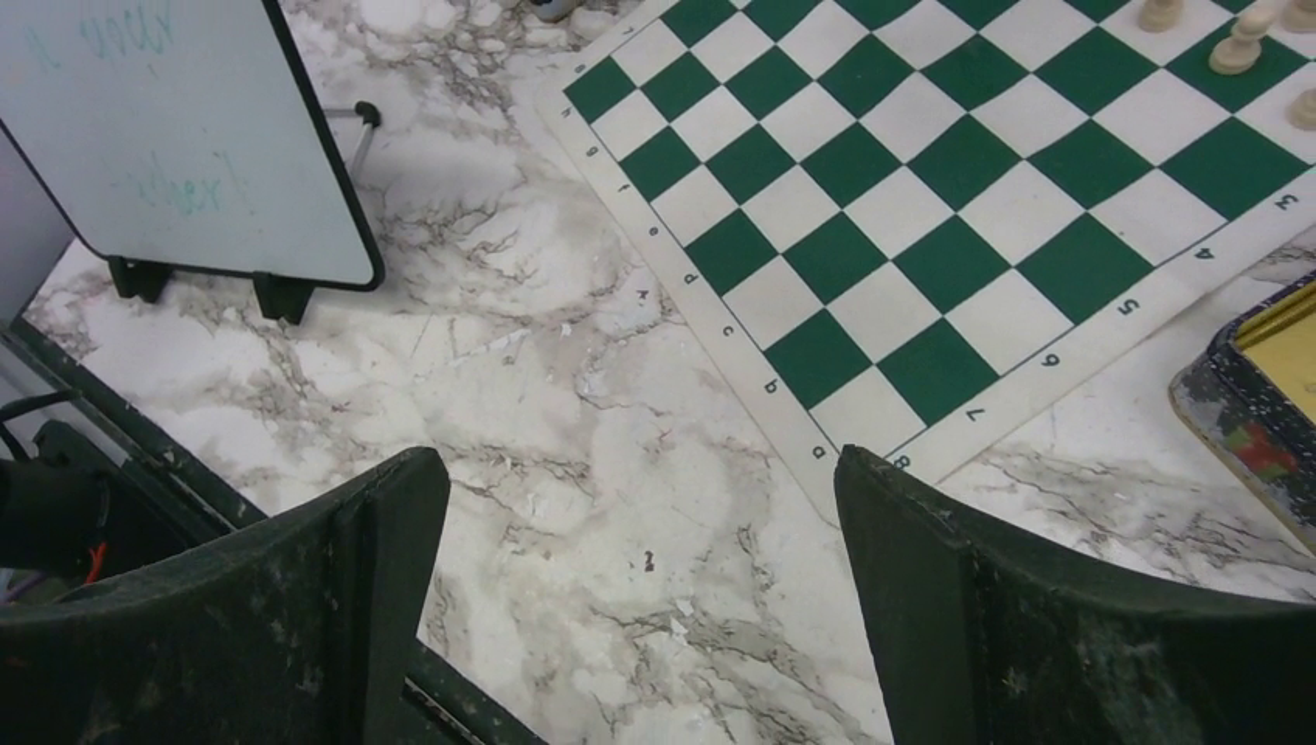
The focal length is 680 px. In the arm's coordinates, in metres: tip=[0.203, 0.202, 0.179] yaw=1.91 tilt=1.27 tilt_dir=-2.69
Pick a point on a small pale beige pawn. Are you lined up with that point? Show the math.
Small pale beige pawn: at (1236, 53)
Where the gripper would land if lowered straight down: (777, 551)
Offset right in the picture ≈ 0.215 m
Offset up in the picture ≈ 0.197 m
Picture right, in the arm's axes = (cos(yaw), sin(yaw)) = (cos(1.91), sin(1.91)) = (-0.333, 0.943)
Picture up, in the arm's axes = (-sin(yaw), cos(yaw)) = (-0.943, -0.333)
Move = offset right × picture right + offset up × picture up = 0.215 × (-0.333, 0.943) + 0.197 × (-0.943, -0.333) = (-0.257, 0.137) m
Goal = tip + move = (0.203, 0.202) + (-0.257, 0.137) = (-0.054, 0.339) m
Length of the move = √((-0.257)² + 0.137²) = 0.291 m
Lined up (within 0.02 m)? 0.291 ≥ 0.02, so no
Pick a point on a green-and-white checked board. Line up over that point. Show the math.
Green-and-white checked board: at (930, 190)
Where the gripper would land if lowered straight down: (777, 551)
Offset right in the picture ≈ 0.086 m
Offset up in the picture ≈ 0.164 m
Picture right, in the arm's axes = (cos(yaw), sin(yaw)) = (cos(1.91), sin(1.91)) = (-0.333, 0.943)
Picture up, in the arm's axes = (-sin(yaw), cos(yaw)) = (-0.943, -0.333)
Move = offset right × picture right + offset up × picture up = 0.086 × (-0.333, 0.943) + 0.164 × (-0.943, -0.333) = (-0.183, 0.026) m
Goal = tip + move = (0.203, 0.202) + (-0.183, 0.026) = (0.020, 0.228) m
Length of the move = √((-0.183)² + 0.026²) = 0.185 m
Lined up before the move (within 0.02 m)? 0.185 ≥ 0.02, so no
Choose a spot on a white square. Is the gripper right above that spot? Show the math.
White square: at (1021, 210)
Where the gripper would land if lowered straight down: (777, 551)
Offset right in the picture ≈ 0.123 m
Offset up in the picture ≈ 0.144 m
Picture right, in the arm's axes = (cos(yaw), sin(yaw)) = (cos(1.91), sin(1.91)) = (-0.333, 0.943)
Picture up, in the arm's axes = (-sin(yaw), cos(yaw)) = (-0.943, -0.333)
Move = offset right × picture right + offset up × picture up = 0.123 × (-0.333, 0.943) + 0.144 × (-0.943, -0.333) = (-0.177, 0.068) m
Goal = tip + move = (0.203, 0.202) + (-0.177, 0.068) = (0.026, 0.270) m
Length of the move = √((-0.177)² + 0.068²) = 0.190 m
Lined up (within 0.02 m)? 0.190 ≥ 0.02, so no
